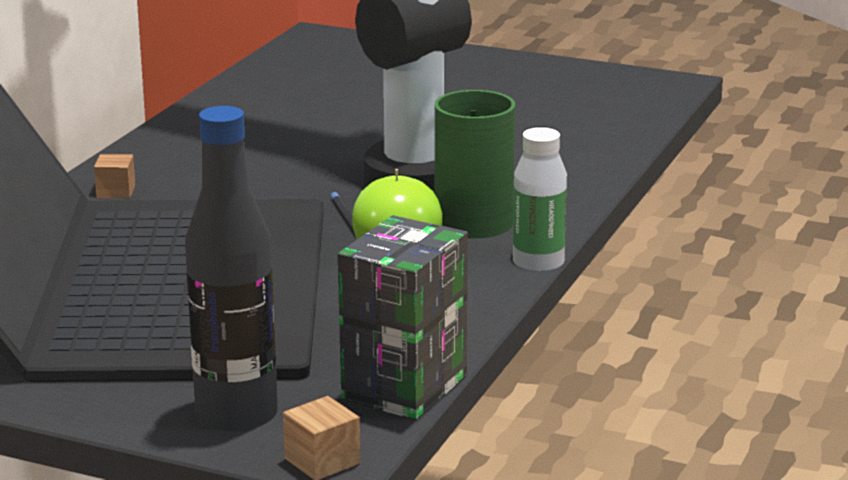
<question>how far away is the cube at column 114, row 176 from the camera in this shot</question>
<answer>1.75 metres.</answer>
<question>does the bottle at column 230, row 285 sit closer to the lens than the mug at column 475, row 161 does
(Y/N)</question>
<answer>Y.</answer>
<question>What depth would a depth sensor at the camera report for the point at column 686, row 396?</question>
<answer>2.93 metres.</answer>
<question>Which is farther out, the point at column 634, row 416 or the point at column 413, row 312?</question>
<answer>The point at column 634, row 416.</answer>
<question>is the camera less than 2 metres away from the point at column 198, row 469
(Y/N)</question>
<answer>Y.</answer>
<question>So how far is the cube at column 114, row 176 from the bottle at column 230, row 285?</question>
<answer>0.46 metres.</answer>
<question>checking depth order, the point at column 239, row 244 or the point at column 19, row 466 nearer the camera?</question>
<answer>The point at column 239, row 244.</answer>
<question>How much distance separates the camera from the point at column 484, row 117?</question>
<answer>1.63 metres.</answer>
